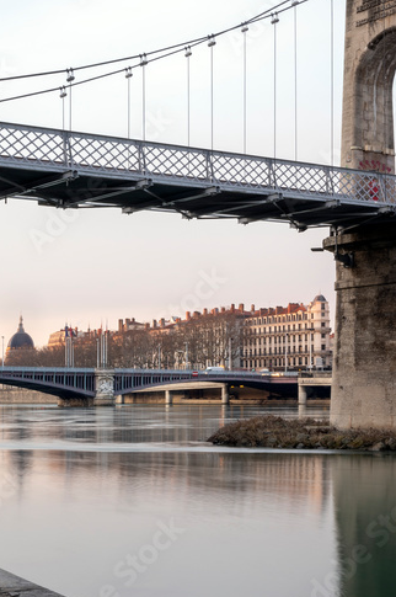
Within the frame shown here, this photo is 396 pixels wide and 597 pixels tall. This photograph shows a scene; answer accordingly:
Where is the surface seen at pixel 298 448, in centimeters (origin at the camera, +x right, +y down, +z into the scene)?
(292, 434, 3408)

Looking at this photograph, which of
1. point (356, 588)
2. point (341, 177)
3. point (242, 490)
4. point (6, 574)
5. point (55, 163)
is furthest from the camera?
point (341, 177)

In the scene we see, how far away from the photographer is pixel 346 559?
1366cm

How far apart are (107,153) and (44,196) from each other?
251cm

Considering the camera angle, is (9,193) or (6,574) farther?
(9,193)

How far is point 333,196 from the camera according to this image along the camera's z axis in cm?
3191

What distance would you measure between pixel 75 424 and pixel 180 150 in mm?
42699

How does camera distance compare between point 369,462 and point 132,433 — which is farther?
point 132,433

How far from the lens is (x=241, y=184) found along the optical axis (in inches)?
1240

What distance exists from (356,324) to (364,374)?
1571 millimetres

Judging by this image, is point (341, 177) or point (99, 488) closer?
point (99, 488)

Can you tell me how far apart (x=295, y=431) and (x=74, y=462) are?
319 inches

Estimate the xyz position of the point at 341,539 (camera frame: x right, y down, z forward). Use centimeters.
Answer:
(187, 312, 1535)

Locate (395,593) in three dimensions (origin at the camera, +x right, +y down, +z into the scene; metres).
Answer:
(1.94, 2.88, 11.62)

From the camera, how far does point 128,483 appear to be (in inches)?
943

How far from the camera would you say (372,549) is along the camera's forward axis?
1452 cm

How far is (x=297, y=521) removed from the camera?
17.0 metres

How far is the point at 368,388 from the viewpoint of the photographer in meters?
35.5

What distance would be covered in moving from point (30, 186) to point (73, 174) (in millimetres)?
1642

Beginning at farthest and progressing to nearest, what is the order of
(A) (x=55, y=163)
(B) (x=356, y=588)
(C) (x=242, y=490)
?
(A) (x=55, y=163), (C) (x=242, y=490), (B) (x=356, y=588)

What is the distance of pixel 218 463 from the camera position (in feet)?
97.3

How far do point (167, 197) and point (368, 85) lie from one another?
28.4 feet

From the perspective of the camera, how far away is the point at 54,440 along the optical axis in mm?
47269
